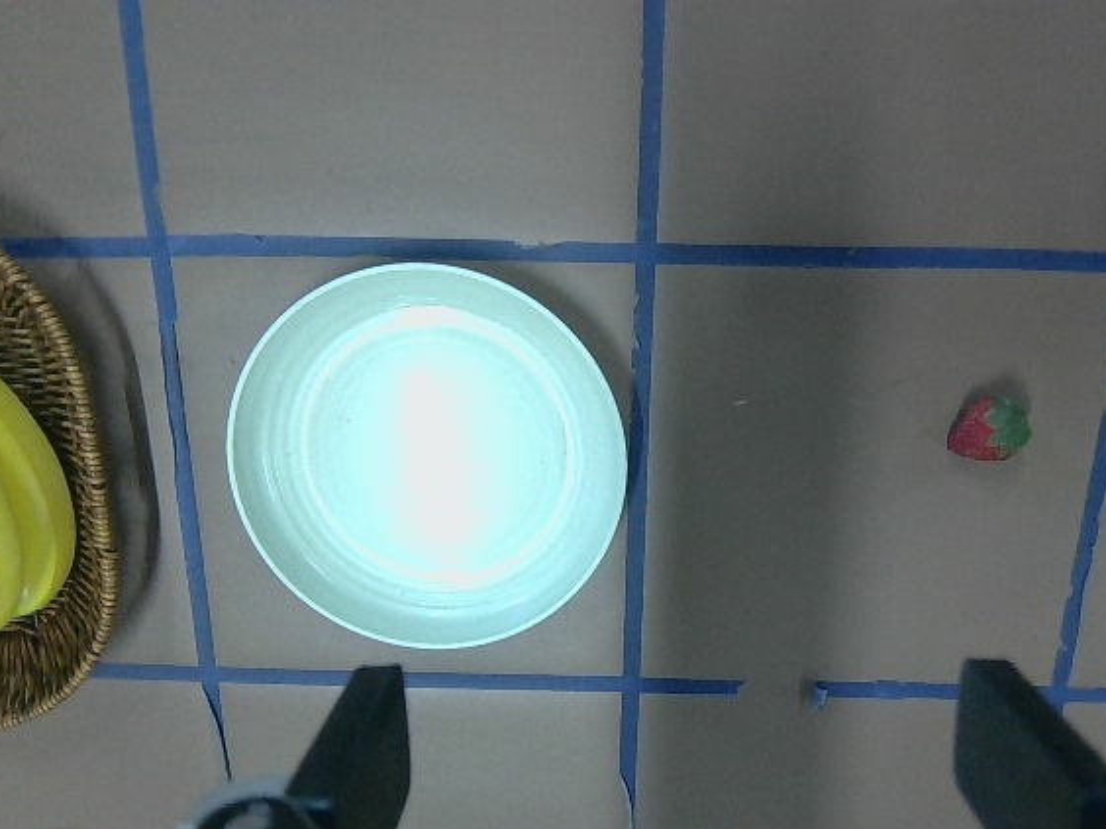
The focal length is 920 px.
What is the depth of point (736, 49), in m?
0.417
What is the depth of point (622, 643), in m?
0.506
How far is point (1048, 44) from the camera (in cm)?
41.4
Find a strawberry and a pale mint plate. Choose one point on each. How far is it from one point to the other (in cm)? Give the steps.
Strawberry: at (993, 426), depth: about 43.7 cm
Pale mint plate: at (430, 465), depth: about 47.0 cm
Offset across the image: about 27.5 cm
Depth offset = 47.0 - 43.7 = 3.3 cm
Straight-line distance = sqrt(offset across the image^2 + depth offset^2) = sqrt(27.5^2 + 3.3^2) = 27.7 cm
